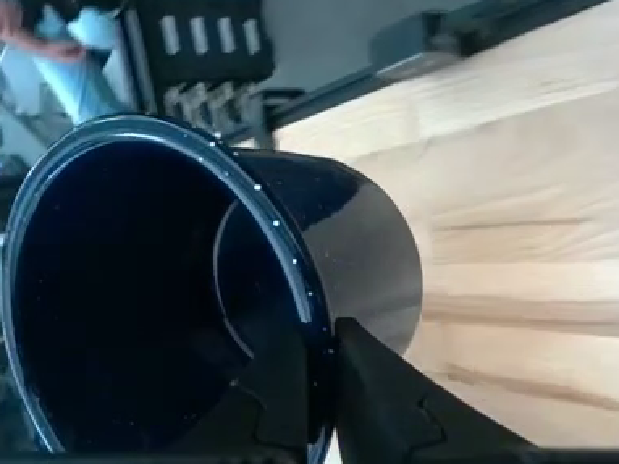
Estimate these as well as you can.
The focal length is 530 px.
(1) Verify: the spot at x=293, y=232 has smaller depth from the camera than the spot at x=500, y=232.
[1] No [2] Yes
Solution: 2
(2) How much deeper does the spot at x=380, y=220 sit in the image than the spot at x=267, y=232?
[1] 0.9 cm [2] 5.4 cm [3] 3.0 cm [4] 1.7 cm
Solution: 2
(3) How far off is the spot at x=185, y=170 from whoever took this picture?
[1] 15.1 cm [2] 7.7 cm [3] 3.9 cm
Solution: 1
(4) From where this photo was taken, how far away is the spot at x=214, y=353?
[1] 6.0 cm [2] 17.3 cm [3] 29.3 cm [4] 10.2 cm
Solution: 2
(5) 25 cm: is the spot at x=375, y=151 farther than that from the camera?
[1] No [2] Yes
Solution: 2
